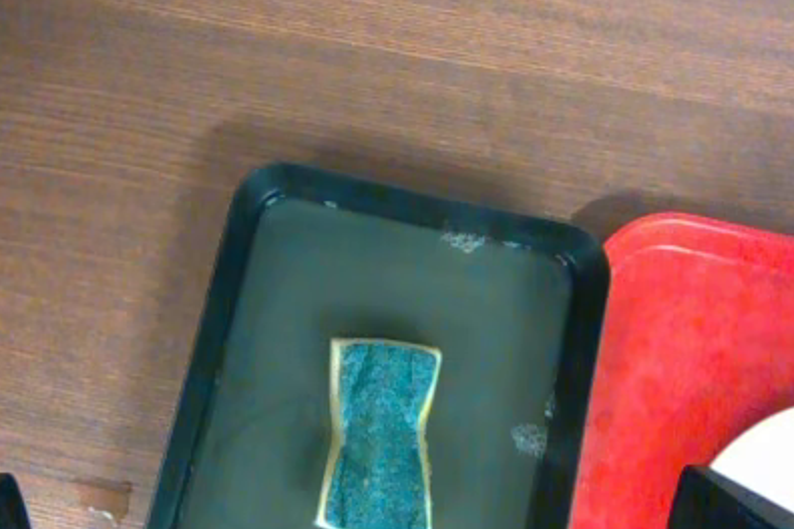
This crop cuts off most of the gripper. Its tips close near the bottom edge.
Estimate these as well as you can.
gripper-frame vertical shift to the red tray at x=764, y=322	Down by 10.5 centimetres
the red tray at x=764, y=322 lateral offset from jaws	Right by 22.2 centimetres
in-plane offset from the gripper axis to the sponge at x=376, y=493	Right by 1.2 centimetres, down by 15.5 centimetres
